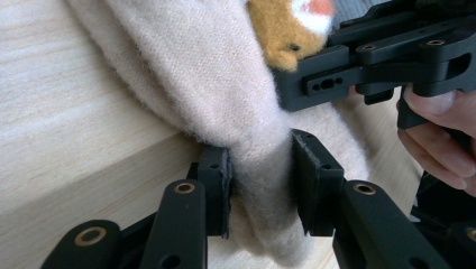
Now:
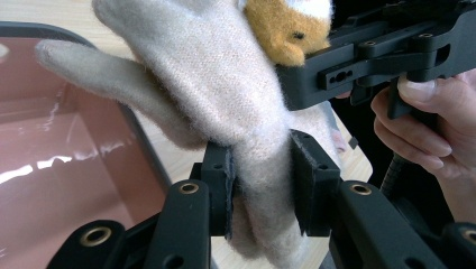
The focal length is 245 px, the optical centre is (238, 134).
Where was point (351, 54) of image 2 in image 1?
moved
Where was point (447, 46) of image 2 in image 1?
moved
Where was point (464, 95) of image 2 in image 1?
out of view
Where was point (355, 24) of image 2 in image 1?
moved
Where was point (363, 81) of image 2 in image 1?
moved
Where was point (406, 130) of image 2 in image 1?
moved
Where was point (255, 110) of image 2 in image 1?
moved
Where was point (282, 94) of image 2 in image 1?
moved
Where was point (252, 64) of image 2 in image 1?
moved
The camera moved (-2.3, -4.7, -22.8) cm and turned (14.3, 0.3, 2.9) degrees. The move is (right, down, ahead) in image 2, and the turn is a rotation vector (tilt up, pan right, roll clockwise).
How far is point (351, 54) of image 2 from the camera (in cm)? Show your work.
Match in image 1: it moved, so can't triangulate
Depth by eye ≈ 11.8 cm
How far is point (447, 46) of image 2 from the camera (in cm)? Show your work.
Match in image 1: it moved, so can't triangulate
Depth by eye ≈ 11.1 cm
